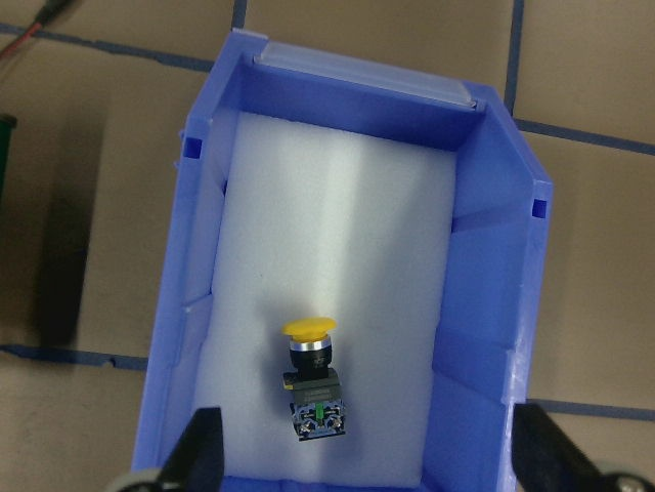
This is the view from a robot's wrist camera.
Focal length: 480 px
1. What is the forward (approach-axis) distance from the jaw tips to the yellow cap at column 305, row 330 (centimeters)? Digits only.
16.0
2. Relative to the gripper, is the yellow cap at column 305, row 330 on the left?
yes
